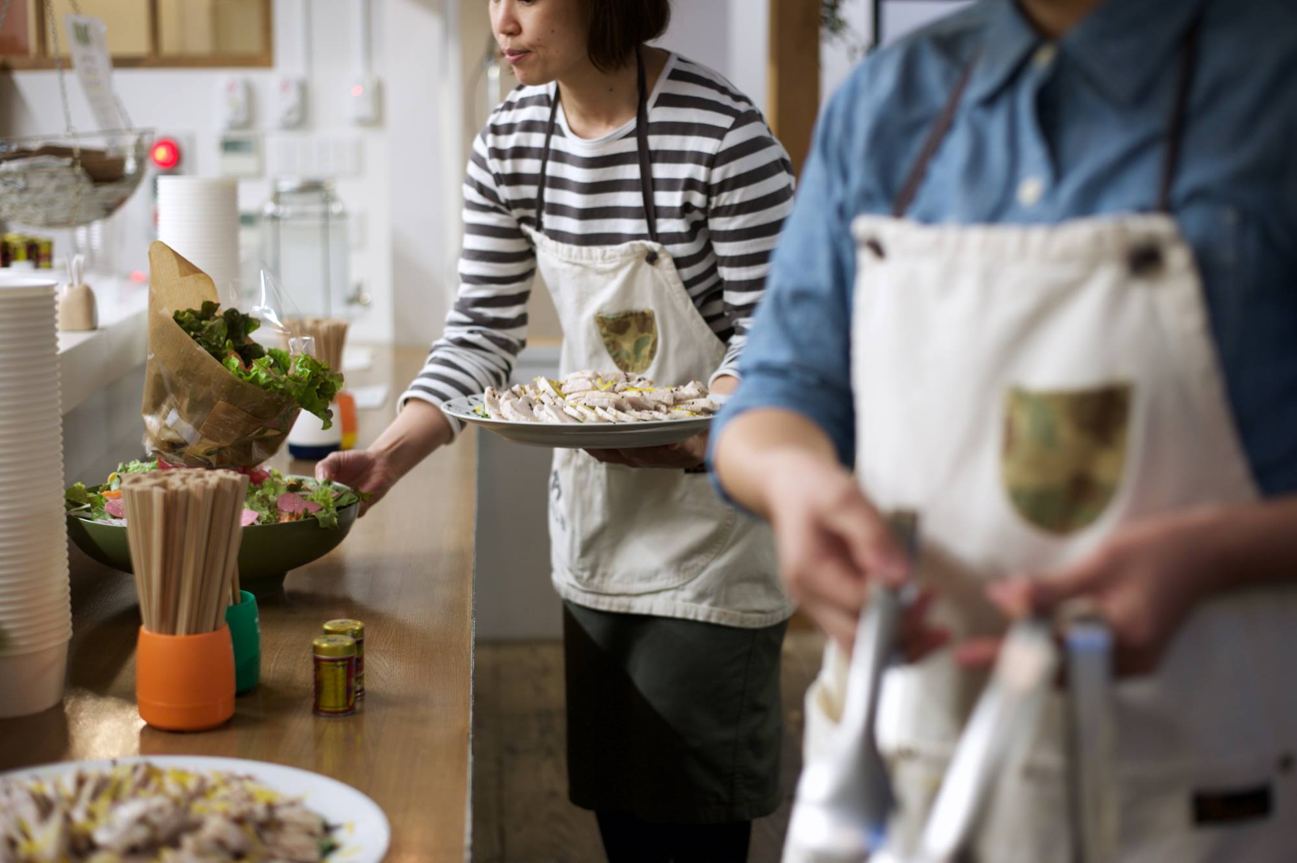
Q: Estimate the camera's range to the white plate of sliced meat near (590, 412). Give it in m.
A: About 2.31 metres.
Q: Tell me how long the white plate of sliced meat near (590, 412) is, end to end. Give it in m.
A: About 0.31 metres.
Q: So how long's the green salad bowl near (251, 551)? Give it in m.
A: About 0.29 metres.
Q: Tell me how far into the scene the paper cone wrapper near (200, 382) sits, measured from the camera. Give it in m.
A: About 2.17 metres.
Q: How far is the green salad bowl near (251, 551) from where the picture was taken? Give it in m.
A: About 2.18 metres.
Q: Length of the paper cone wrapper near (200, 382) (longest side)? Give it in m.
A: About 0.26 metres.
